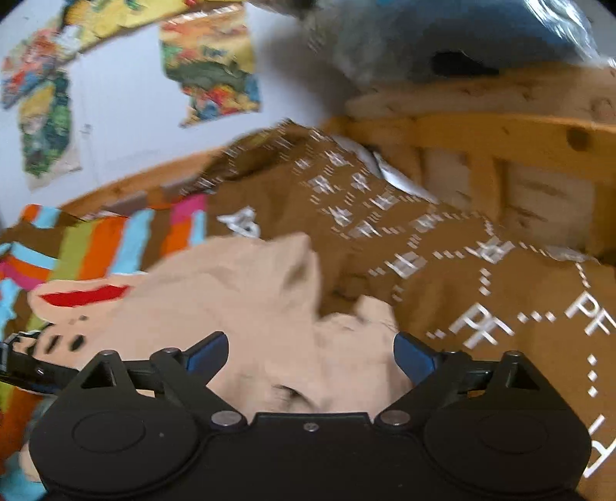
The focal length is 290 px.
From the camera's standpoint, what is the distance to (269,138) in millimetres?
588

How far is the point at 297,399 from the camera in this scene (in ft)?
0.585

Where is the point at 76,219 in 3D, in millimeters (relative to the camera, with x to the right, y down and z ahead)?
(-632, -125, 563)

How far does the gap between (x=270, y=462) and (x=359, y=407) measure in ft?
0.410

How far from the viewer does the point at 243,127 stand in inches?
28.77

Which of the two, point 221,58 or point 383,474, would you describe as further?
point 221,58

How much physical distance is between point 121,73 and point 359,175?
30.07 inches

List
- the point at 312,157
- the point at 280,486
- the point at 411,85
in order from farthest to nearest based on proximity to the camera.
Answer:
the point at 312,157 → the point at 411,85 → the point at 280,486

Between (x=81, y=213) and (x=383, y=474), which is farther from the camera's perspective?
(x=81, y=213)

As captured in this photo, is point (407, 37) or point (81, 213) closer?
point (407, 37)

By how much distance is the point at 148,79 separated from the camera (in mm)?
592

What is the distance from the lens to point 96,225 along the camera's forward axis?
1.898 ft

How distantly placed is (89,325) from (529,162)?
0.636 metres

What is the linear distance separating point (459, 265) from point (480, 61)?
0.259m

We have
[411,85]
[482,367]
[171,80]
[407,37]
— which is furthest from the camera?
[171,80]

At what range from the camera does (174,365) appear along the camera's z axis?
7.7cm

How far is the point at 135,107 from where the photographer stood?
0.617 meters

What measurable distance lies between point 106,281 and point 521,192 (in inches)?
28.04

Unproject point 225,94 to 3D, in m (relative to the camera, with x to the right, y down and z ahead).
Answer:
(-0.250, -0.479, 0.678)

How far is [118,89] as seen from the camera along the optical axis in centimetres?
57.4

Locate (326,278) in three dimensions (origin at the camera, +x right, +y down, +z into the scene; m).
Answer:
(0.013, 0.013, 0.315)

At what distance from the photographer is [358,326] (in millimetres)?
208

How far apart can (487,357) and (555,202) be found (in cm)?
23.8
